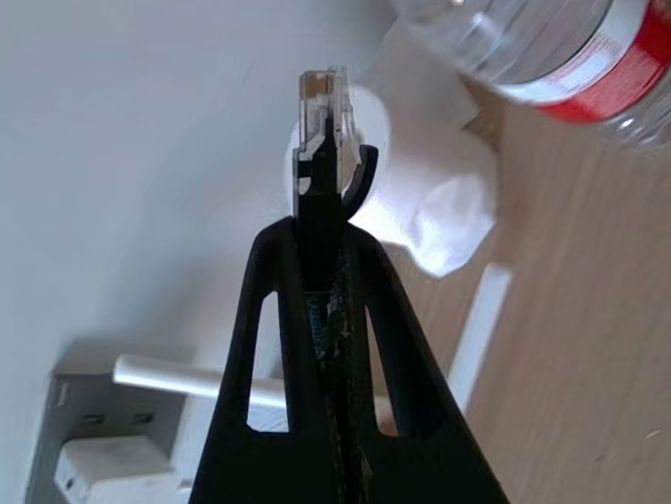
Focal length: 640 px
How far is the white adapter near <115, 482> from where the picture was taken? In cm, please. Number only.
34.5
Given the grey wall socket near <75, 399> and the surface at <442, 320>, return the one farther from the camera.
surface at <442, 320>
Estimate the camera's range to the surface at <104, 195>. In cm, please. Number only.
35.4
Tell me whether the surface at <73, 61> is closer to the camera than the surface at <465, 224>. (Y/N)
Y.
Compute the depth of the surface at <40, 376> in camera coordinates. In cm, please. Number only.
35.5
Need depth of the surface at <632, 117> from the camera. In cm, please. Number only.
31.3
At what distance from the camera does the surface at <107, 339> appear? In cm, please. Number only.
37.8
